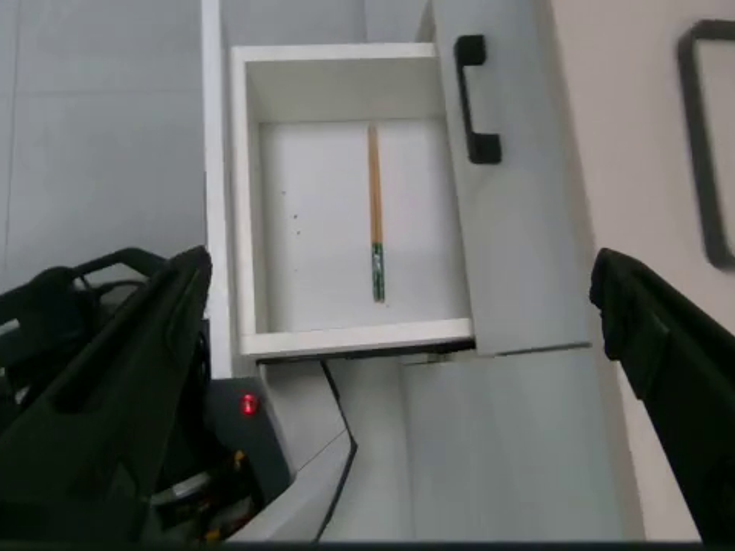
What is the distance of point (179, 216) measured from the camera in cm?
98.9

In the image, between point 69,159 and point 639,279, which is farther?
point 69,159

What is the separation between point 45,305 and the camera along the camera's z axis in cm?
66.8

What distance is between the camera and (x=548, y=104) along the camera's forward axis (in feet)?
0.924

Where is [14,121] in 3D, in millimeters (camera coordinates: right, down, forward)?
(-739, -322, 1027)

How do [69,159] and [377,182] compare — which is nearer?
[377,182]

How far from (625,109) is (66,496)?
0.841 ft

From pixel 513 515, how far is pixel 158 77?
1.056 metres

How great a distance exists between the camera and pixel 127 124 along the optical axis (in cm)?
102.4

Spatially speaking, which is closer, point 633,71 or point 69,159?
point 633,71

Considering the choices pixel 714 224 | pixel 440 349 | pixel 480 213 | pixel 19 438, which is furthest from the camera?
pixel 440 349

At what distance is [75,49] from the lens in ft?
3.463

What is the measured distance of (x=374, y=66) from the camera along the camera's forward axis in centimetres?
55.3

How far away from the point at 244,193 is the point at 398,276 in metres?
0.225

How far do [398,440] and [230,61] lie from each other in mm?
679

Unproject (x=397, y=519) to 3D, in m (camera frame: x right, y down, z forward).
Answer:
(0.052, 0.437, 0.882)

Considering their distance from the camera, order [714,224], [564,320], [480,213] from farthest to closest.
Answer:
[480,213] → [564,320] → [714,224]

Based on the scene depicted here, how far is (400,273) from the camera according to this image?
2.068 ft

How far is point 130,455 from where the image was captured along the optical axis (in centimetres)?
7.9

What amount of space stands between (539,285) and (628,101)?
4.62 inches

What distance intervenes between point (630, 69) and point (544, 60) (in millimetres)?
40

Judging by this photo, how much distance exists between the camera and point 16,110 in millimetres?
1031

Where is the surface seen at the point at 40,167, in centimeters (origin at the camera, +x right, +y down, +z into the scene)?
(-67.2, -22.2, 100.9)
